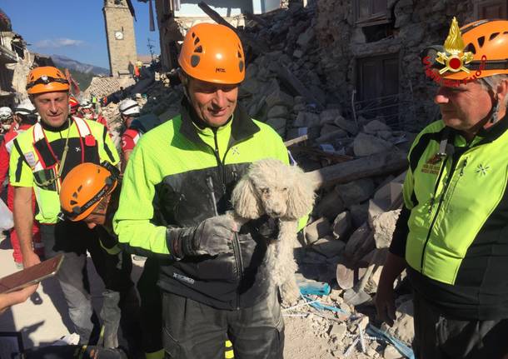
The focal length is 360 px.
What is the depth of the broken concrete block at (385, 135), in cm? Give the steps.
Edges: (377, 133), (392, 136)
Physical span ≈ 33.4 cm
Span in the image = √((392 - 377)² + (136 - 133)²) = 15 px
Depth = focal length · physical span / span in the image = 360 · 33.4 / 15 = 801.6 cm
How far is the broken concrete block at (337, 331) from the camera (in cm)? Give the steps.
Edges: (329, 332), (347, 331)
Physical span ≈ 20.7 cm
Span in the image = √((347 - 329)² + (332 - 331)²) = 18 px
Depth = focal length · physical span / span in the image = 360 · 20.7 / 18 = 414.0 cm
